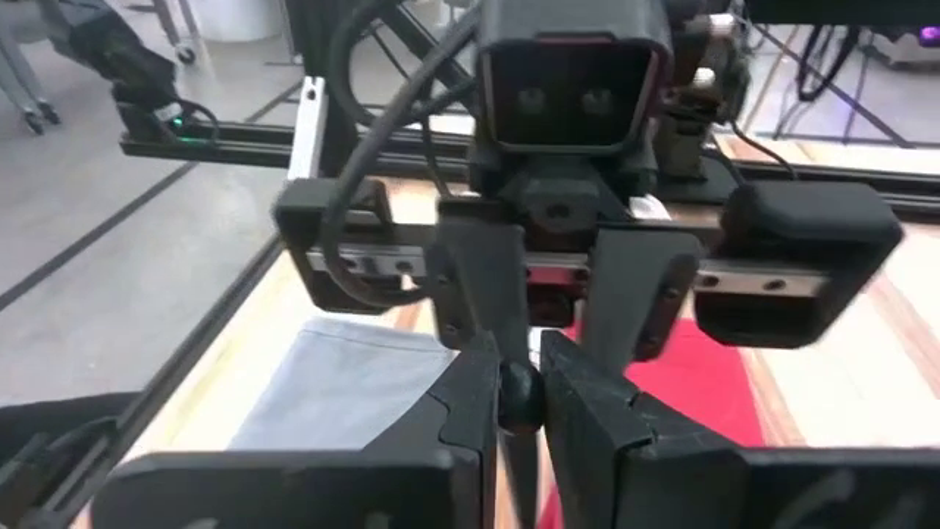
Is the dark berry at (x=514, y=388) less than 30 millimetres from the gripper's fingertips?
yes
